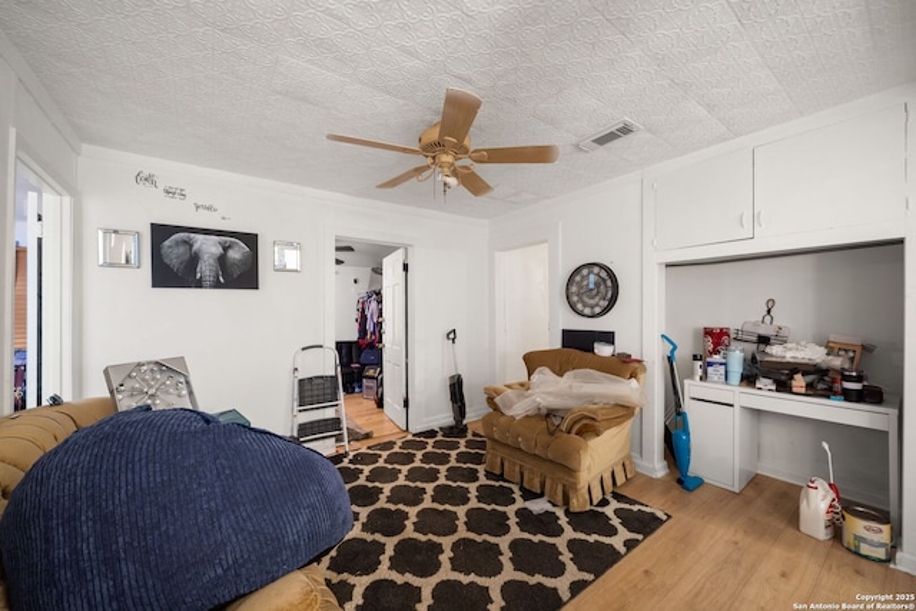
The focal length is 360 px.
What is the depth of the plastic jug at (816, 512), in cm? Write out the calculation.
Edge pixels: (818, 477), (818, 540)
Physical span ≈ 36.8 cm
Apparent span = 540 - 477 = 63 px
Distance = focal length * physical span / apparent span = 360 * 36.8 / 63 = 210.3 cm
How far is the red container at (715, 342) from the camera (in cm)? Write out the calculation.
Edge pixels: (712, 326), (712, 357)
Physical span ≈ 25.4 cm
Apparent span = 357 - 326 = 31 px
Distance = focal length * physical span / apparent span = 360 * 25.4 / 31 = 295.0 cm
